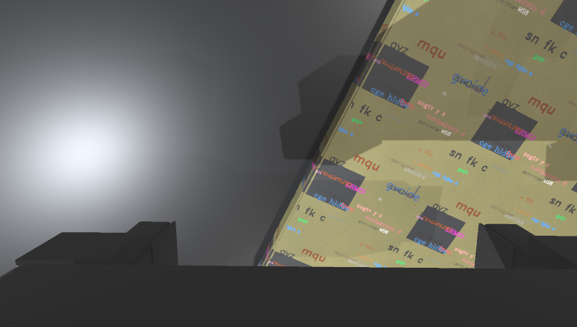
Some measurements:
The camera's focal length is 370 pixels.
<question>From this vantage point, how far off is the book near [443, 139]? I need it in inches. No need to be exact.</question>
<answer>7 in</answer>
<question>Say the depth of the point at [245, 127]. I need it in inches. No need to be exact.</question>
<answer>7 in</answer>
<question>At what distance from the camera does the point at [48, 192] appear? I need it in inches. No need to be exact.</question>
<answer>8 in</answer>
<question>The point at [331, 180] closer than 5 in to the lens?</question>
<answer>no</answer>
